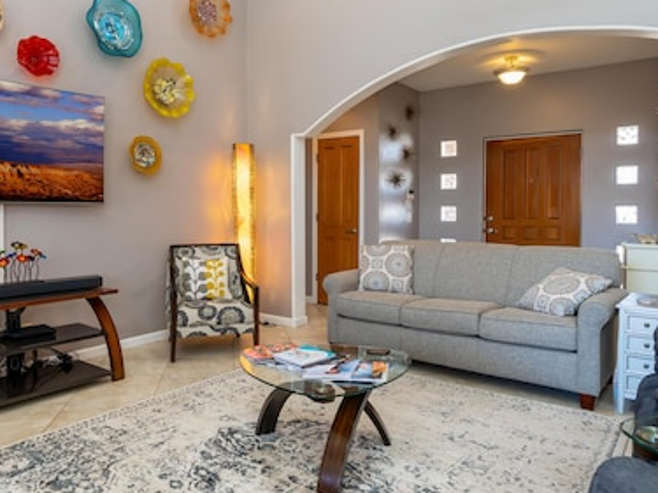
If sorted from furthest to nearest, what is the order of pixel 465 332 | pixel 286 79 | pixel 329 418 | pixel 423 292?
pixel 286 79 → pixel 423 292 → pixel 465 332 → pixel 329 418

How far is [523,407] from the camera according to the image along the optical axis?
322 centimetres

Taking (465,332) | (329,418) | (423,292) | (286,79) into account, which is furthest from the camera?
(286,79)

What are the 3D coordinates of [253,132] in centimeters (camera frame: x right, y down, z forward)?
(-80, -121, 543)

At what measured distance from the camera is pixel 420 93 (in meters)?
7.19

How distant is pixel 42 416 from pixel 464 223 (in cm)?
545

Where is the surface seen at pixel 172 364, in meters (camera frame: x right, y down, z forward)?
(-1.21, 0.90, 3.99)

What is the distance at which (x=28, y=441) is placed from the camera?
8.57ft

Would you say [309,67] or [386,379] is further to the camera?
[309,67]

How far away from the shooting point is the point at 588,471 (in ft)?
8.02

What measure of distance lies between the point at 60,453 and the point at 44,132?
2254mm

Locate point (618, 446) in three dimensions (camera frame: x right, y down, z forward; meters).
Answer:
(1.43, 0.99, 2.72)

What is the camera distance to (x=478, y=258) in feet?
13.7

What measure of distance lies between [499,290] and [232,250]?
2277mm

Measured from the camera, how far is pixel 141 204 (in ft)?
14.6

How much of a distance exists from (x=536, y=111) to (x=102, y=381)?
5673mm

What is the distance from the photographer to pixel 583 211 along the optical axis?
628cm

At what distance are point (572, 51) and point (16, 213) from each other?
5446 mm

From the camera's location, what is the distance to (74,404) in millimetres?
3150

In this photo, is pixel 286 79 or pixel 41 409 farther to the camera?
pixel 286 79

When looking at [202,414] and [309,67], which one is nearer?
[202,414]

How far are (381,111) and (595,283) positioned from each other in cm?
352

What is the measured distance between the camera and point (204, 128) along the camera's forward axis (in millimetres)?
4959
